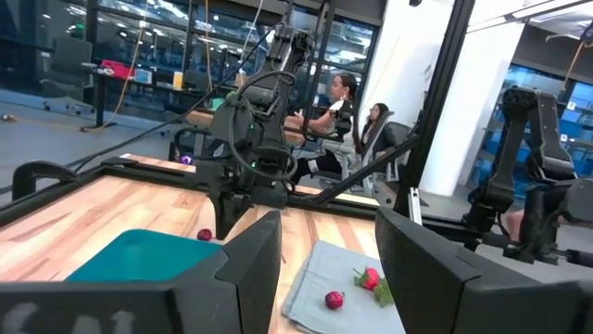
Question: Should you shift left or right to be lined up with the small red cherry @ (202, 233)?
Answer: left

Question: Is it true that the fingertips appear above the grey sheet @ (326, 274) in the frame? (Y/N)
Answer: Y

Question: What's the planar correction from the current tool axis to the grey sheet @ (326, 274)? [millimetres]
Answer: 33 right; 271 down

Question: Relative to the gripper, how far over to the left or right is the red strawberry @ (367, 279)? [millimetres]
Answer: 96 right

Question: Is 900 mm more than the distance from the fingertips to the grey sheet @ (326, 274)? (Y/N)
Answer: Y

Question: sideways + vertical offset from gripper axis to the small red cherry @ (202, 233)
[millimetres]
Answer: 176 left; 218 down

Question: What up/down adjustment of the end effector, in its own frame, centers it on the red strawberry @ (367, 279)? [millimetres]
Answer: 269 down

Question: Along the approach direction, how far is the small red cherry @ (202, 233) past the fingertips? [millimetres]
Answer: 343

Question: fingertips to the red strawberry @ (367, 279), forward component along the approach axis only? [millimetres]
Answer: 289

